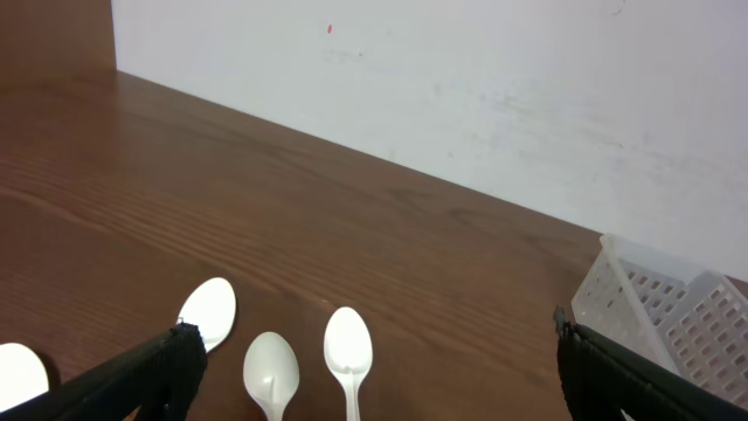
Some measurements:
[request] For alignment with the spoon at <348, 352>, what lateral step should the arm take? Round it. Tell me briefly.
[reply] Just about 2 cm to the left.
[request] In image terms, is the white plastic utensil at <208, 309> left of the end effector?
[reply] Yes.
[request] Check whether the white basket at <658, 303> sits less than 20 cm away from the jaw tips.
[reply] No.
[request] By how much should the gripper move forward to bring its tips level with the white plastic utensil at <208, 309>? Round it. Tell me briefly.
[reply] 15 cm ahead.
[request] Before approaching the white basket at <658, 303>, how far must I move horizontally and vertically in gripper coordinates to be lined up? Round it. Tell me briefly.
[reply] Move 29 cm to the right and 18 cm down.
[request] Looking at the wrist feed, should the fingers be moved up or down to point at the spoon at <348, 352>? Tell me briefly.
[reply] Down, in its own frame.
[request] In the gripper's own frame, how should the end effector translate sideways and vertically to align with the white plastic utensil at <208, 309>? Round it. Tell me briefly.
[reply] Move 12 cm to the left and 11 cm down.
